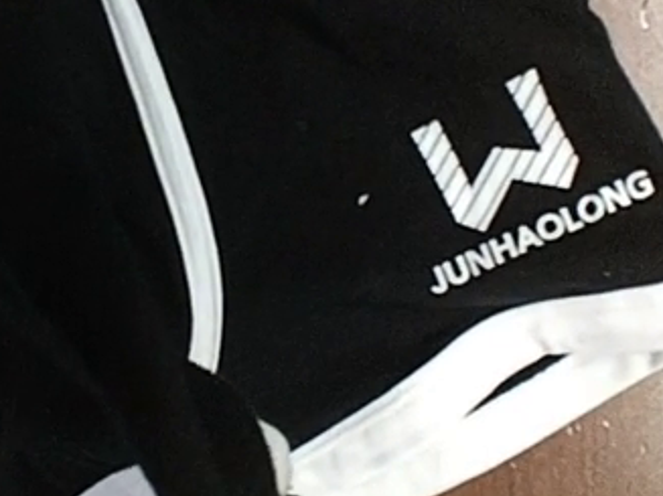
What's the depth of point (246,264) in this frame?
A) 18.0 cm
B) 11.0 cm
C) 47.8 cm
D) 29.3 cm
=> A
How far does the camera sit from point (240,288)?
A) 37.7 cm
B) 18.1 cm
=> B
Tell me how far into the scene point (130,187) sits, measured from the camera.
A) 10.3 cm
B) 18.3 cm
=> B
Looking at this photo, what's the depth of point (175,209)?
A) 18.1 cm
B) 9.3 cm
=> A
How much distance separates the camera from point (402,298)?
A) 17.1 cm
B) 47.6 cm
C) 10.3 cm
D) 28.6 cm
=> A
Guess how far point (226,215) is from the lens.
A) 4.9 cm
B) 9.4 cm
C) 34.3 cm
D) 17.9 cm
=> D
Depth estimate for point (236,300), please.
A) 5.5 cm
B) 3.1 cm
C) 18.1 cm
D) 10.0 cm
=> C
